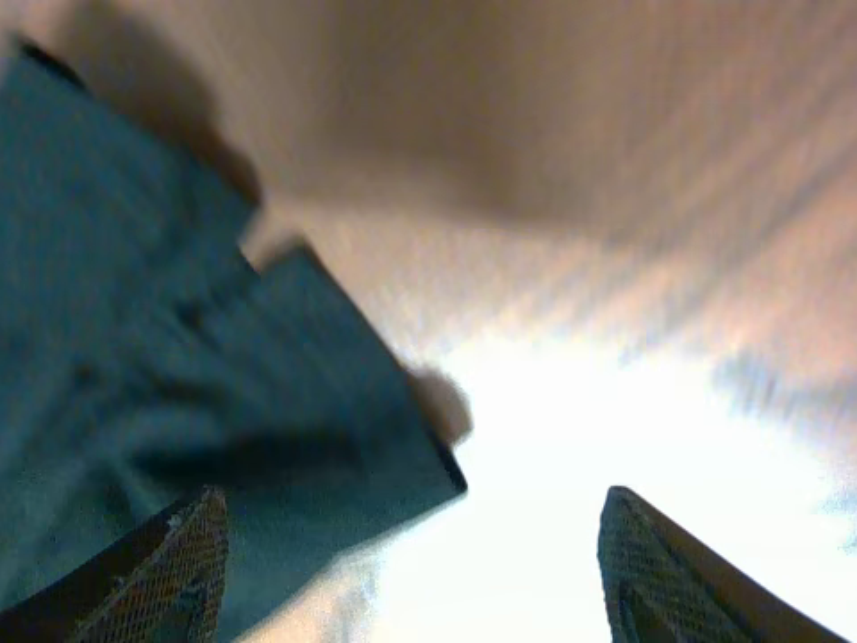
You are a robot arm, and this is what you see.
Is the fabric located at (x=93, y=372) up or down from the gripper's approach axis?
Down

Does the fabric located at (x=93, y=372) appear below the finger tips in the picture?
No

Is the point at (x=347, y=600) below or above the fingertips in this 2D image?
Below

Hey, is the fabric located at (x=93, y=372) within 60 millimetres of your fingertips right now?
No

